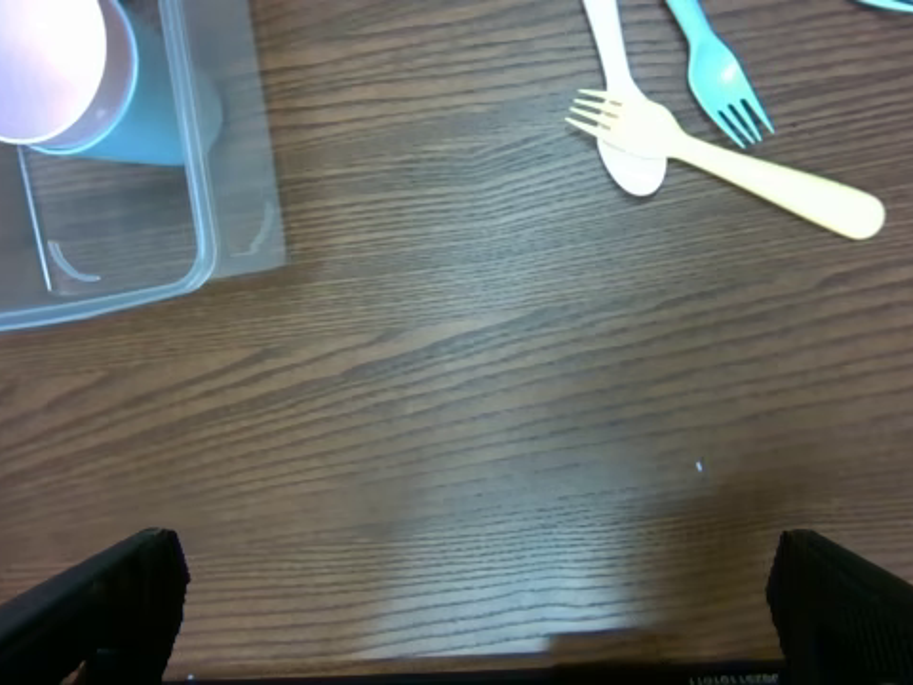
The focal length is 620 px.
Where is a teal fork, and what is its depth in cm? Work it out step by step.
Pixel: (716, 71)
Edges: (689, 85), (736, 57)
Size in pixels = sqrt((736 - 689)^2 + (85 - 57)^2) = 55 px
Real size ≈ 2.5 cm
Distance from the camera = focal length * real size / size in pixels = 620 * 2.5 / 55 = 28.2 cm
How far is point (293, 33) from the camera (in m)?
0.337
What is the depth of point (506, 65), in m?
0.321
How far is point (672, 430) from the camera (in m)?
0.327
